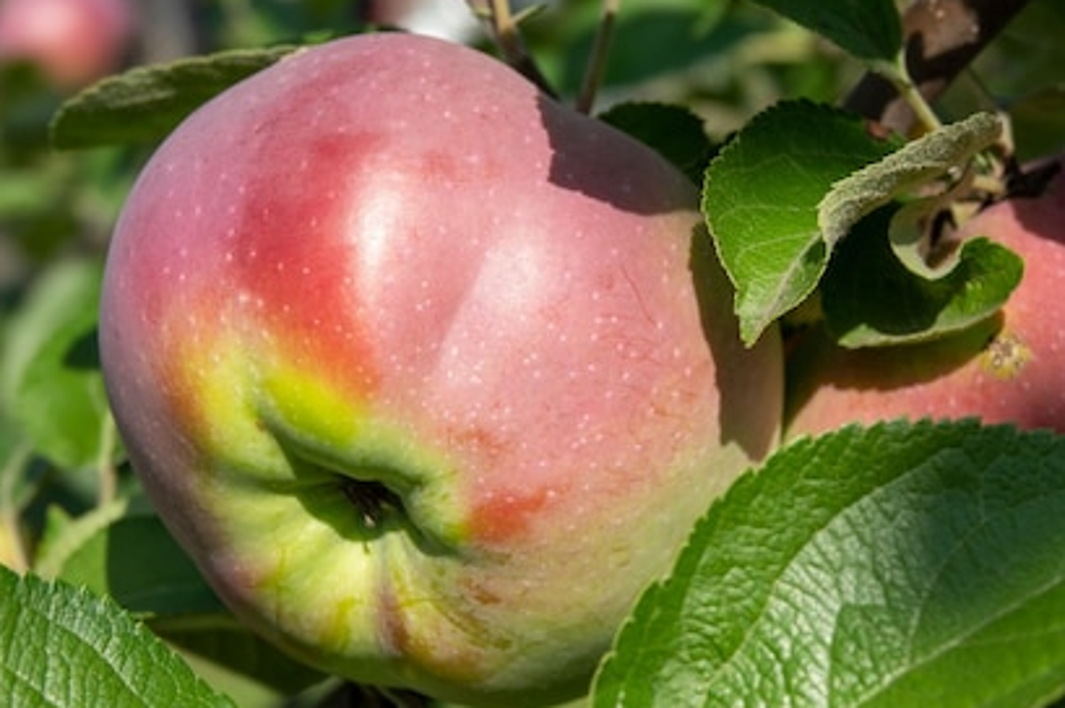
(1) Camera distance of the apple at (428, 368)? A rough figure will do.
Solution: approx. 34 cm
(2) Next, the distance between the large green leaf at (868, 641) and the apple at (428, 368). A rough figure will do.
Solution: approx. 6 cm
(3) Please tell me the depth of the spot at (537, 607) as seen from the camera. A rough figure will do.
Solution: approx. 35 cm
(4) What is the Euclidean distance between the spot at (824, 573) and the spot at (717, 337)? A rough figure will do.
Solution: approx. 4 cm
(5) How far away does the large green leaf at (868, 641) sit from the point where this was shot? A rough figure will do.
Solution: approx. 32 cm
